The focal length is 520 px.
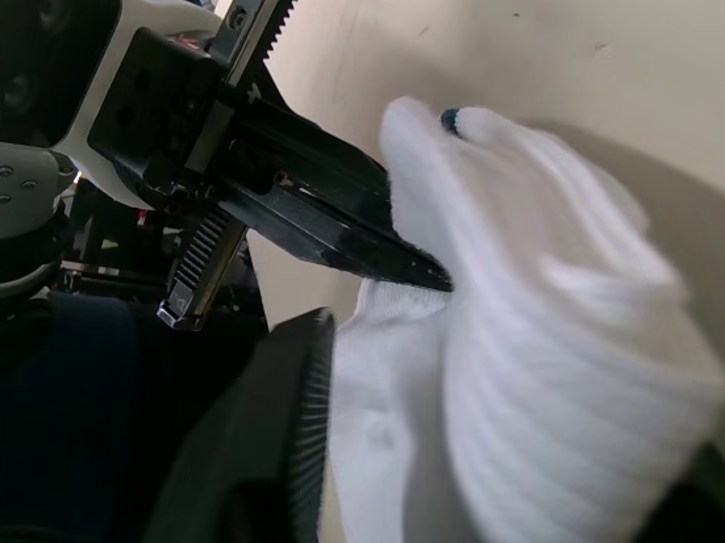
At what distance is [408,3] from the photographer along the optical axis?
7.62 inches

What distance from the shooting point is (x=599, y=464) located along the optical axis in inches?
2.46

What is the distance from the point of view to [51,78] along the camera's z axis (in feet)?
0.38

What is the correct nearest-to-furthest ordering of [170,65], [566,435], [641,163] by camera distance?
[566,435], [641,163], [170,65]

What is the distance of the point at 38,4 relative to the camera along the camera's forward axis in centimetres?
10.5

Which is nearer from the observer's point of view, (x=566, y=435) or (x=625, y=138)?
(x=566, y=435)

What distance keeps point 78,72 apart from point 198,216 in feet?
0.16

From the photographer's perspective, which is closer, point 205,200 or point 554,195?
point 554,195

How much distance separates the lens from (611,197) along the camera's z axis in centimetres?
8.1

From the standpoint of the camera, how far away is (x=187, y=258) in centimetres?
16.4

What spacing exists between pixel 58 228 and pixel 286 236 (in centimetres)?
18.1

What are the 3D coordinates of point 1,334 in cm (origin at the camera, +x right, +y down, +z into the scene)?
(-19.5, 3.4, 28.5)

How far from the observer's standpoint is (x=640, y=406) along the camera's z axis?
6.3 centimetres

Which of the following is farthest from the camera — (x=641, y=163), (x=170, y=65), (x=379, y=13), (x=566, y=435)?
(x=379, y=13)

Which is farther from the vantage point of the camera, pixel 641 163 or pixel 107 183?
pixel 107 183

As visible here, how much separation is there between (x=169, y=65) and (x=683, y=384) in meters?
0.13

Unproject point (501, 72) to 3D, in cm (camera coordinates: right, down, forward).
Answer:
(3.8, -5.4, 13.9)

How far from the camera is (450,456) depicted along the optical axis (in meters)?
0.07

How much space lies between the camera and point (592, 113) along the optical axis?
0.11 metres

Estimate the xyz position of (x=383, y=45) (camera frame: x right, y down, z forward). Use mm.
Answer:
(8, -91, 206)

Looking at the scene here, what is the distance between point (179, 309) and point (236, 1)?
93mm

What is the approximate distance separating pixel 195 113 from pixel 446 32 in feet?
0.29
